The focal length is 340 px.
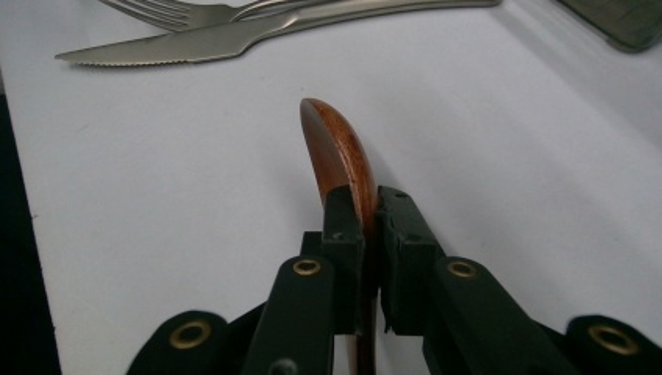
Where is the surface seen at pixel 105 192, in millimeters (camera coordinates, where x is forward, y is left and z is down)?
(146, 98, 2)

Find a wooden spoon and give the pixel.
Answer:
[333, 153]

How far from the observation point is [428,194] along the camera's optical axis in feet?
0.436

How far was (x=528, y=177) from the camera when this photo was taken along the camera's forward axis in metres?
0.132

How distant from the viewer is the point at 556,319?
11.1cm

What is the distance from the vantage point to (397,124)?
5.81 inches

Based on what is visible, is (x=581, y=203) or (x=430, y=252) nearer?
(x=430, y=252)

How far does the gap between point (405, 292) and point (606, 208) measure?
103 millimetres

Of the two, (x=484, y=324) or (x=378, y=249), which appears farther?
(x=378, y=249)

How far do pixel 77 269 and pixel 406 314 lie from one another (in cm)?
13.1

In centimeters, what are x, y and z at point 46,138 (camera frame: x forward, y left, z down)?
(16.2, 13.7, -2.4)

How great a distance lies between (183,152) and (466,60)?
13.7 cm

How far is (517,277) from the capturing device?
0.117 m

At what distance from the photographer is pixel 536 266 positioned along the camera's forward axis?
118mm

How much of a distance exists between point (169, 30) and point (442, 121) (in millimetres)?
149

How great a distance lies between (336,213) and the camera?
0.086 metres

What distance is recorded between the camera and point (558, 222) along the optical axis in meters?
0.124

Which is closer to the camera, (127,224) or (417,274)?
(417,274)
